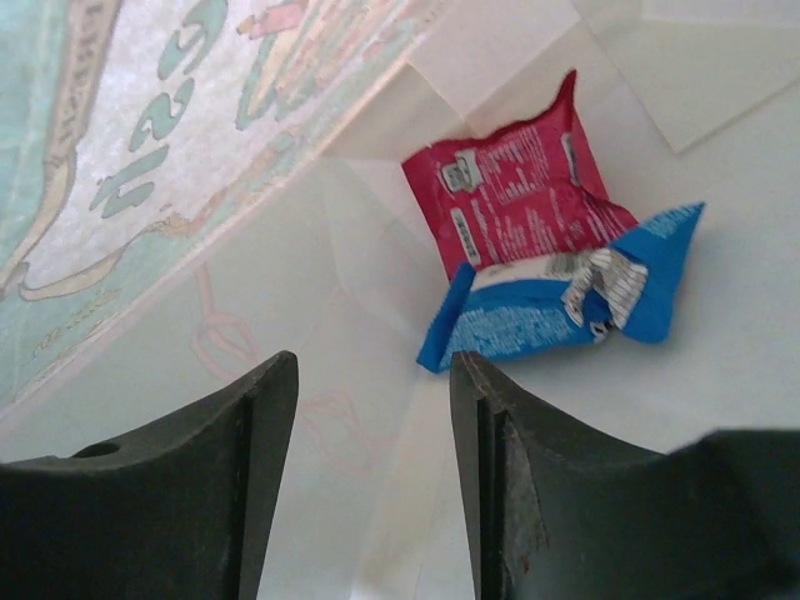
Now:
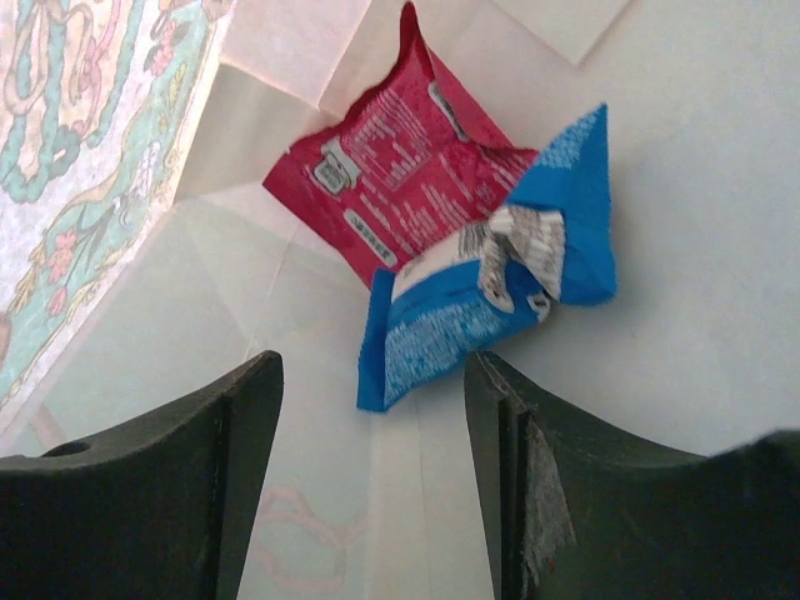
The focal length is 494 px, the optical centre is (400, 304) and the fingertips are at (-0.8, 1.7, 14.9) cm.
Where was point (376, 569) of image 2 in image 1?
[396, 473]
